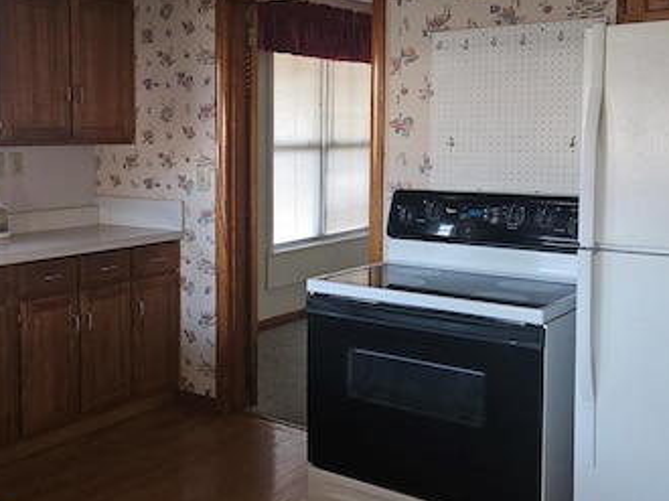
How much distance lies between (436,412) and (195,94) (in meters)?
2.13

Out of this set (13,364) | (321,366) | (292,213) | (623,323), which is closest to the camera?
(623,323)

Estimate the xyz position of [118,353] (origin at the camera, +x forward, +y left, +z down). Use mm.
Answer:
(3865, 997, 479)

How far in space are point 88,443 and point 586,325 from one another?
2326mm

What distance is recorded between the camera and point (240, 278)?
413 cm

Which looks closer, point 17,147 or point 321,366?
point 321,366

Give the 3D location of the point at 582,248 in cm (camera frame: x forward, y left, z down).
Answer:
(223, -61, -1)

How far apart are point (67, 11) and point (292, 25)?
6.07ft

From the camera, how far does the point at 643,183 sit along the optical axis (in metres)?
2.15

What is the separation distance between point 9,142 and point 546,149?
2.21 m

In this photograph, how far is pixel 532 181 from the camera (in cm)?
301

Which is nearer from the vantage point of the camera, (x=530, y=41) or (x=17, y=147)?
(x=530, y=41)

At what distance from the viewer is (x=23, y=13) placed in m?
3.57

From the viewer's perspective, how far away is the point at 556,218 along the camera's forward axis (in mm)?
2853

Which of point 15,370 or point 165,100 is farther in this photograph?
point 165,100

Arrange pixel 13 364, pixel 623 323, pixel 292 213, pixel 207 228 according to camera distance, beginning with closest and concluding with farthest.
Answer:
pixel 623 323 → pixel 13 364 → pixel 207 228 → pixel 292 213

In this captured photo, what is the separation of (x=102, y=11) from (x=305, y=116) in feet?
7.29

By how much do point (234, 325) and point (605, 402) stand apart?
2.18m

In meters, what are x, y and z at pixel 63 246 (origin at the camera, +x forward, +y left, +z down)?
(3.53, 1.16, -0.01)

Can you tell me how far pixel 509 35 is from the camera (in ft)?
9.85

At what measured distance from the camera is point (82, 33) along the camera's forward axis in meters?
3.88

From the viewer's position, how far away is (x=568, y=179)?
295cm

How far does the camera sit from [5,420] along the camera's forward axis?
3.35 m
